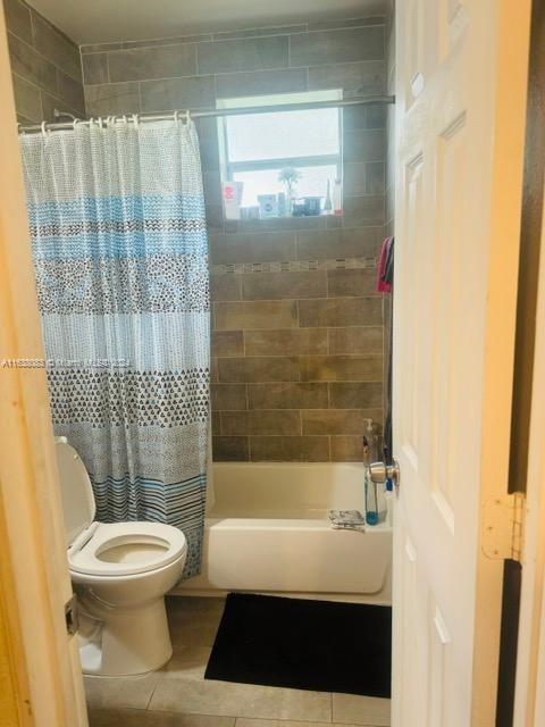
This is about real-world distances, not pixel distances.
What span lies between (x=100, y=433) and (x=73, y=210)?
996 mm

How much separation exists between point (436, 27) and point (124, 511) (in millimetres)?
2154

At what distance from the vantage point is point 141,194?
2.02 m

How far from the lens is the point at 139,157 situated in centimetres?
201

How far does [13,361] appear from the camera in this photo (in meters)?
0.63

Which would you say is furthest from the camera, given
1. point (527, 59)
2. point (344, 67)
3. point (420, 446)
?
point (344, 67)

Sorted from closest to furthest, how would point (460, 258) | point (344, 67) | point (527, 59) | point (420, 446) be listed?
point (527, 59) → point (460, 258) → point (420, 446) → point (344, 67)

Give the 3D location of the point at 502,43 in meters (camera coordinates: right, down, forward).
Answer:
(0.25, -0.35, 0.52)

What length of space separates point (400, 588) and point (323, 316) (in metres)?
1.72

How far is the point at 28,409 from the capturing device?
0.66m

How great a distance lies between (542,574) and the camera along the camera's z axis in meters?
0.55

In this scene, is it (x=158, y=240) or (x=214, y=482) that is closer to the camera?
(x=158, y=240)

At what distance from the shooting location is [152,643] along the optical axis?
1.85 meters

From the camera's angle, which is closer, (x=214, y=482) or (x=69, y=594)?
(x=69, y=594)

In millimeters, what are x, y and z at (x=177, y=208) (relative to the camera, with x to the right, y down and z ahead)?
(-405, -662, 2012)

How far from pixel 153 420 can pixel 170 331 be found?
41 cm

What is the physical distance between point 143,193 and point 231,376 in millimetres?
1165

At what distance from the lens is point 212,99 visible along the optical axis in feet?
8.43

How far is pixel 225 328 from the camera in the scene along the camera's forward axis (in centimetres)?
278

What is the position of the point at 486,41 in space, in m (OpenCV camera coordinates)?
(0.25, -0.38, 0.55)

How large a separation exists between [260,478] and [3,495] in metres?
2.28

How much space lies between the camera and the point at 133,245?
2.04 metres

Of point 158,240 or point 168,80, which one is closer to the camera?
point 158,240
